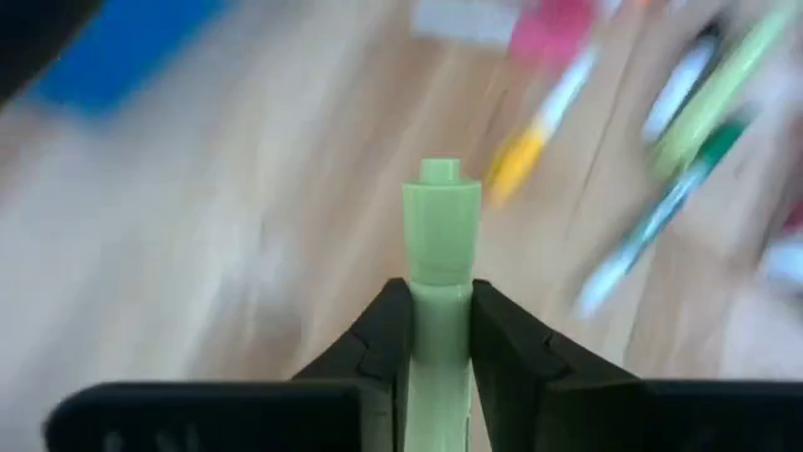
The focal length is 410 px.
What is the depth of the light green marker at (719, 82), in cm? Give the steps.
True size: about 1.6 cm
Opposite edges: (710, 75), (736, 94)
Size in the image = sqrt((736 - 710)^2 + (94 - 75)^2) = 32 px
Distance = focal length * true size / size in the image = 410 * 1.6 / 32 = 20.5 cm
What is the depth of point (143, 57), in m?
0.17
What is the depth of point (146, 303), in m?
0.16
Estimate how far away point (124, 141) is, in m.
0.17
